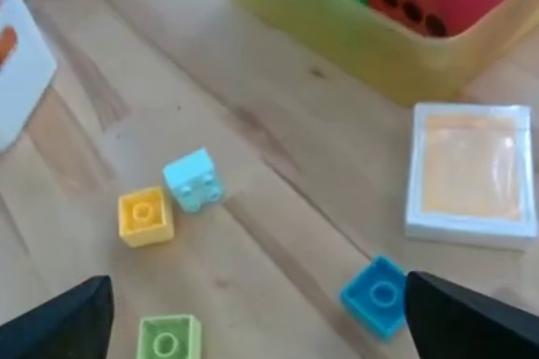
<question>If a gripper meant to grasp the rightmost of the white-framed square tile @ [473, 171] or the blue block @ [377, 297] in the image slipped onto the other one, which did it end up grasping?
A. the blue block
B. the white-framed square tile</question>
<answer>A</answer>
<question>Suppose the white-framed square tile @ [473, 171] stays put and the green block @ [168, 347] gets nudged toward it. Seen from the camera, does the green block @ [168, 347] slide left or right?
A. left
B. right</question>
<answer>B</answer>
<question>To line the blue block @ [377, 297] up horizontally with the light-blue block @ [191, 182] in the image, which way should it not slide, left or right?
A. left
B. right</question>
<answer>B</answer>
